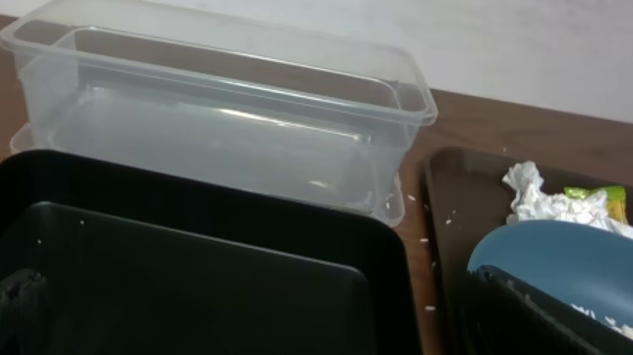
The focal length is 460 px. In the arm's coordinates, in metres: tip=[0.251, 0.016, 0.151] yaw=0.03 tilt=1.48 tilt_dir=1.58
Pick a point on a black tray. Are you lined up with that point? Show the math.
Black tray: pixel (220, 285)
Where the gripper would land if lowered vertically: below the picture
Error right in the picture ≈ 0.007 m
Error up in the picture ≈ 0.136 m
Picture right, in the arm's axes = (cos(yaw), sin(yaw)) = (cos(0.03), sin(0.03)) = (1.000, 0.030)
Picture up, in the arm's axes = (-sin(yaw), cos(yaw)) = (-0.030, 1.000)
Move = error right × picture right + error up × picture up = 0.007 × (1.000, 0.030) + 0.136 × (-0.030, 1.000) = (0.003, 0.136) m
New position = tip + move = (0.251, 0.016) + (0.003, 0.136) = (0.254, 0.152) m
Distance to move = √(0.003² + 0.136²) = 0.136 m
Lined up (within 0.02 m)? 0.136 ≥ 0.02, so no
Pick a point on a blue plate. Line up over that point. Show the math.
Blue plate: pixel (604, 272)
Where the gripper would land if lowered vertically: below the picture
Error right in the picture ≈ 0.270 m
Error up in the picture ≈ 0.153 m
Picture right, in the arm's axes = (cos(yaw), sin(yaw)) = (cos(0.03), sin(0.03)) = (1.000, 0.030)
Picture up, in the arm's axes = (-sin(yaw), cos(yaw)) = (-0.030, 1.000)
Move = error right × picture right + error up × picture up = 0.270 × (1.000, 0.030) + 0.153 × (-0.030, 1.000) = (0.265, 0.161) m
New position = tip + move = (0.251, 0.016) + (0.265, 0.161) = (0.516, 0.177) m
Distance to move = √(0.265² + 0.161²) = 0.310 m
Lined up to begin with (within 0.02 m)? 0.310 ≥ 0.02, so no
